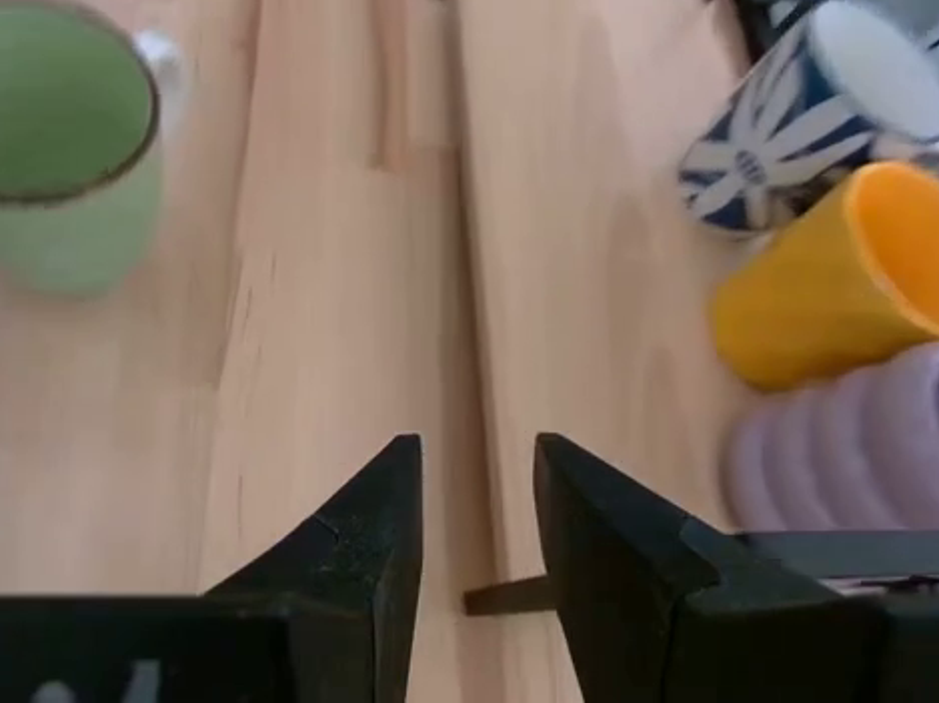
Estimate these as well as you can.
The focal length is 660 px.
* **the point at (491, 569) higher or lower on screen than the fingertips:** lower
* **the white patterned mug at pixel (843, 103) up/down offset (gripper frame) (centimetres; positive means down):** -5.6
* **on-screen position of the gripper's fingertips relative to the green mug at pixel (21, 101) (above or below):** below
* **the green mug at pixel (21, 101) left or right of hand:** left
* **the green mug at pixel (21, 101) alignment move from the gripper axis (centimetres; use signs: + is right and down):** -16.8, -5.7
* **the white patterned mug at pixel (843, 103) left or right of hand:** right
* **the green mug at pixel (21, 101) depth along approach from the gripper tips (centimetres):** 17.3
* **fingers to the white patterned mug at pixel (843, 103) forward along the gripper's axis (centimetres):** 21.2
